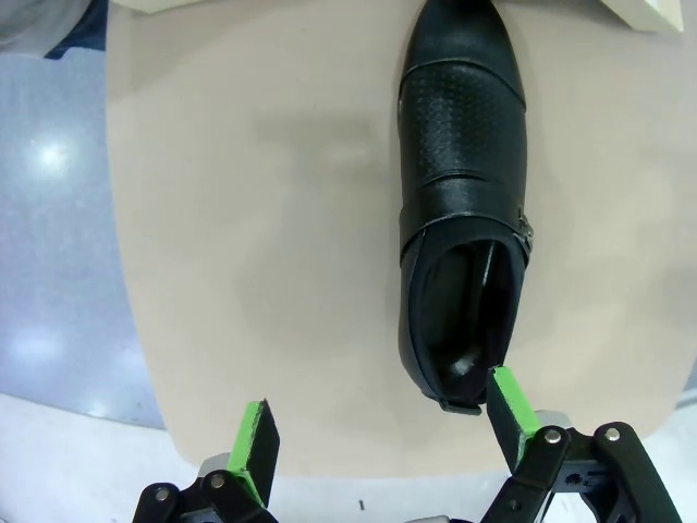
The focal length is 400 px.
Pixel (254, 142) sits 0.267 metres from the camera.
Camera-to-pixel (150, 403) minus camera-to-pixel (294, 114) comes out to 1.272 metres.
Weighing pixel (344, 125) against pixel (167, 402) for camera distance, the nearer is pixel (344, 125).
